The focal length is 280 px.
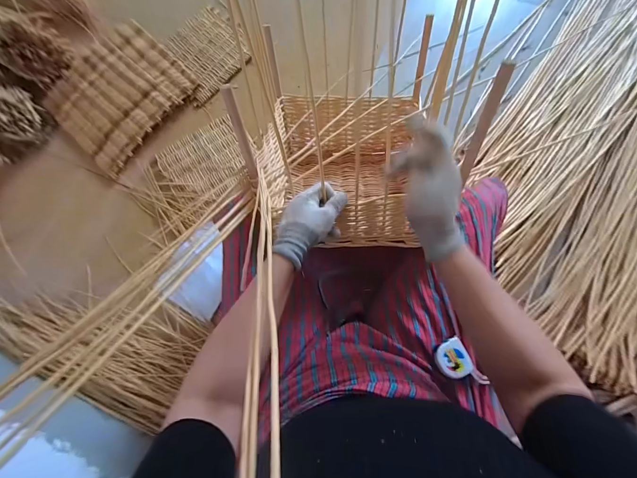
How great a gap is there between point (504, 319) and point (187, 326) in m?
0.843

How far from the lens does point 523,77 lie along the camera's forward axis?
0.940m

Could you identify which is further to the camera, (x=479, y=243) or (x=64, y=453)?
(x=64, y=453)

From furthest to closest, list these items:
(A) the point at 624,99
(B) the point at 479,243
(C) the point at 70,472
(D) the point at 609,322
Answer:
(A) the point at 624,99, (D) the point at 609,322, (C) the point at 70,472, (B) the point at 479,243

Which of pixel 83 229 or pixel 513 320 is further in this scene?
pixel 83 229

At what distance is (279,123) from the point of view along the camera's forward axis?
627 millimetres

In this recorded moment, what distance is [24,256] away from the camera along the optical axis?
36.18 inches

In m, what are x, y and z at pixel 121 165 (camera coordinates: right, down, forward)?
(-0.680, -0.254, 0.974)

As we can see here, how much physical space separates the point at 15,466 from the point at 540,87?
5.263ft

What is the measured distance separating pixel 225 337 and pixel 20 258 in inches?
40.61

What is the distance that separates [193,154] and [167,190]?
0.151 meters

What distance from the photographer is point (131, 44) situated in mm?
1028

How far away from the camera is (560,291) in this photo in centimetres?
75.1

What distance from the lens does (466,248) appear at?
1.199ft

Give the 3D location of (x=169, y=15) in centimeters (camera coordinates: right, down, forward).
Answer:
(-67.9, -101.9, 129.1)

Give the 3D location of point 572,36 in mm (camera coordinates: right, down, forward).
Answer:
(836, -666, 932)

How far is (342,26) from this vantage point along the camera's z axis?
567 millimetres

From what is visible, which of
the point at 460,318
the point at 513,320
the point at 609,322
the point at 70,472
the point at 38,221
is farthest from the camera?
the point at 38,221

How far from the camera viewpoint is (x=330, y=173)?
0.707 meters

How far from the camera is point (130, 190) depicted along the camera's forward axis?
981mm

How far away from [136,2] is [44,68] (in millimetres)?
506

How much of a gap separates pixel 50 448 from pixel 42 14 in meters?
1.429

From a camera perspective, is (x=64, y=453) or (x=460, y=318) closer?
(x=460, y=318)
